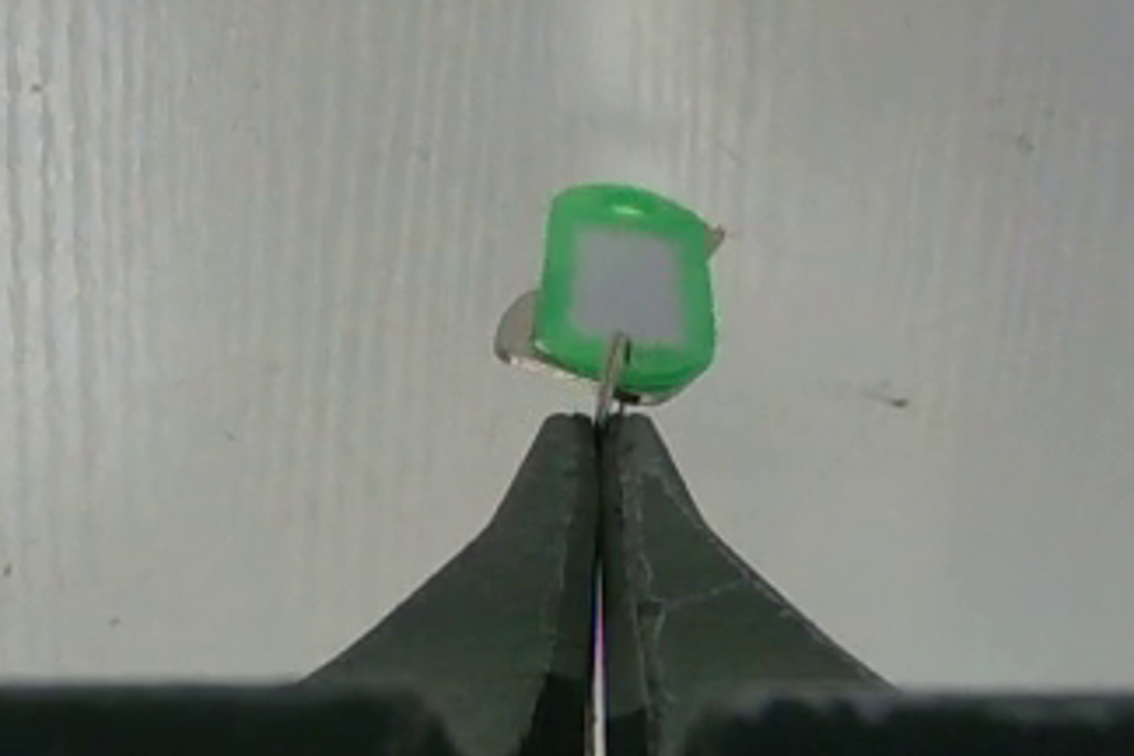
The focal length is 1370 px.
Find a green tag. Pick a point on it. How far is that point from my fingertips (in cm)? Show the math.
Where the fingertips would meet: at (602, 439), depth ~ 14.9 cm
Green tag: at (624, 253), depth ~ 16.6 cm
Ahead = object depth - fingertip depth = 16.6 - 14.9 = 1.7 cm
Right of the fingertips ~ 0.3 cm
Down from the fingertips ~ -2.1 cm
Total distance = sqrt(ahead**2 + right**2 + down**2) = sqrt(1.7**2 + 0.3**2 + (-2.1)**2) = 2.7 cm
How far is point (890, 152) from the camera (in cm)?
22.7
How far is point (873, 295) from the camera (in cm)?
23.6
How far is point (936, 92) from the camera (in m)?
0.23
